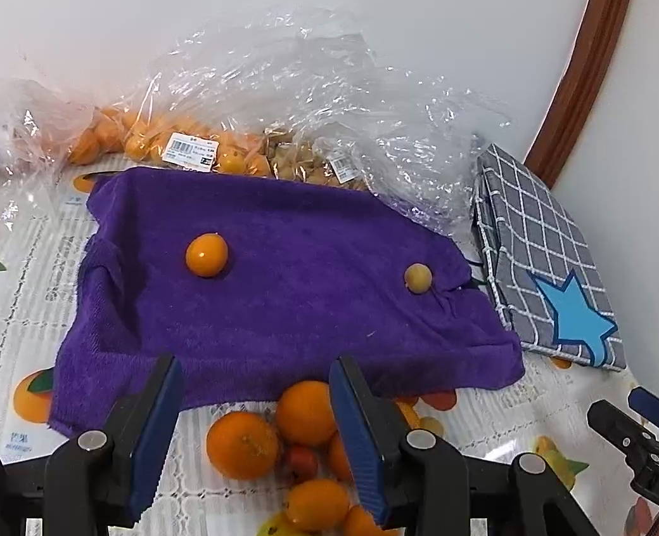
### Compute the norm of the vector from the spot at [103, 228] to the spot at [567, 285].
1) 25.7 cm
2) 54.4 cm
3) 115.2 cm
2

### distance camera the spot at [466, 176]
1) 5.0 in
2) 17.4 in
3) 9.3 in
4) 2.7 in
2

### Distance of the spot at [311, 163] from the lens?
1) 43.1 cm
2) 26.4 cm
1

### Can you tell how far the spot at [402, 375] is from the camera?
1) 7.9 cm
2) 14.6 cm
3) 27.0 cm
3

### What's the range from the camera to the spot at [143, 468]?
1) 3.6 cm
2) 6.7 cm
2

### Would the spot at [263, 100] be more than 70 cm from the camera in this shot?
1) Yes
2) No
2

